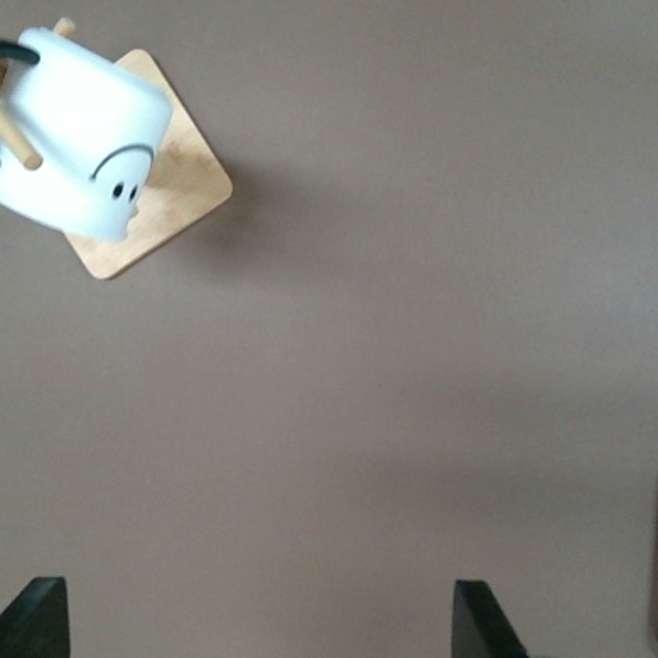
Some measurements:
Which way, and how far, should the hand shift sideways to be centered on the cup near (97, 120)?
Left 94 millimeters
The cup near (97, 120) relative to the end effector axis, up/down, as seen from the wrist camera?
Up 172 millimeters
